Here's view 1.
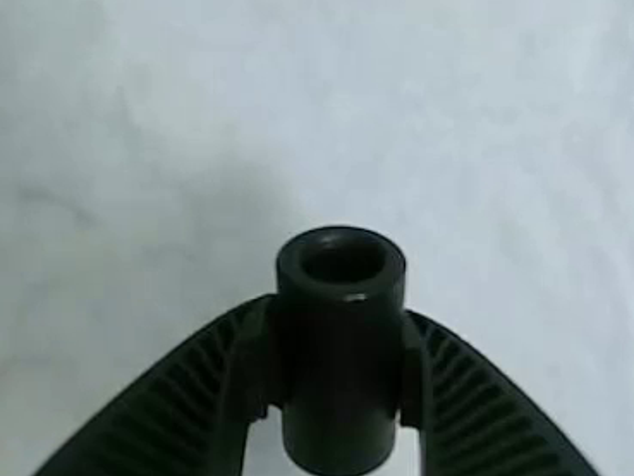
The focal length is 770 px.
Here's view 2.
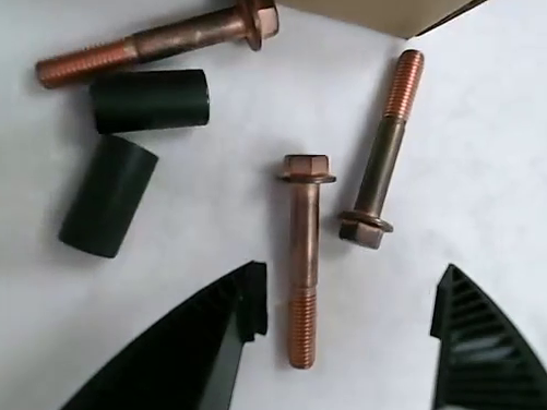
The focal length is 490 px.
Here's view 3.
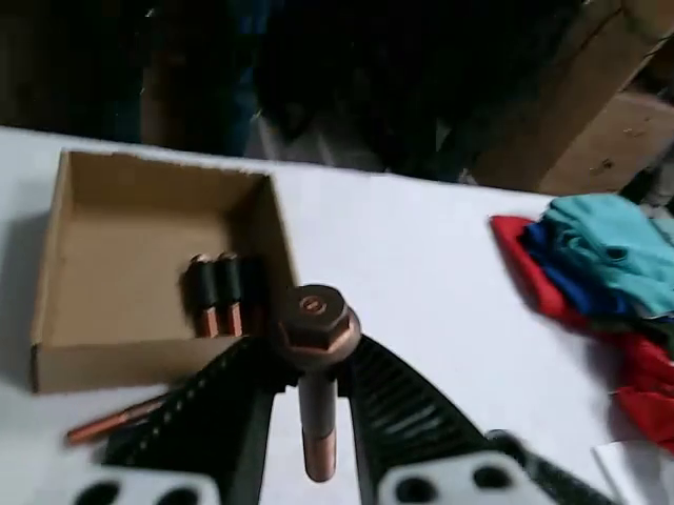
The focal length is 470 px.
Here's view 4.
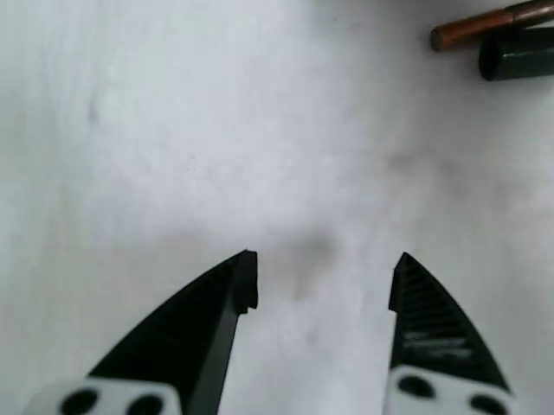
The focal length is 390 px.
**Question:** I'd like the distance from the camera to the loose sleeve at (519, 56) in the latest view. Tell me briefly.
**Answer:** Around 5.9 inches.

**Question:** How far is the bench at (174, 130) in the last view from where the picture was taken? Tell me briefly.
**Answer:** Approximately 6.6 inches.

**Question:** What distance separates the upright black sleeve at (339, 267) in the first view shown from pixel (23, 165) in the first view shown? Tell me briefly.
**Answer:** About 2.7 inches apart.

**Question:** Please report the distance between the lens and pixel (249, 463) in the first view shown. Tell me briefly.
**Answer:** Roughly 6.1 inches from the viewpoint.

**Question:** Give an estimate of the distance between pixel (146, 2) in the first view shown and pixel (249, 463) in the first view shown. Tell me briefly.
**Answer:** Just about 3.6 inches.

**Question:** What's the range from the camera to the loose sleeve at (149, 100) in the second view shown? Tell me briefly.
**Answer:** Somewhere near 6.2 inches.

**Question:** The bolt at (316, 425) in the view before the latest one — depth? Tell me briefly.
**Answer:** Depth: 5.3 inches.

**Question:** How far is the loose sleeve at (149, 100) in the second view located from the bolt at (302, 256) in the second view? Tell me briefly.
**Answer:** Around 2.9 inches.

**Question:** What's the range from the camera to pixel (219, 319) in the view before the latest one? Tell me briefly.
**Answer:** Looks like 14.3 inches.

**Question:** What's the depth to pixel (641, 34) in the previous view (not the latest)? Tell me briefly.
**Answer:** 58.1 inches, roughly.

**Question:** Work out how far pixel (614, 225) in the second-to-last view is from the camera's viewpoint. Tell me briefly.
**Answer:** Maybe 21.3 inches.

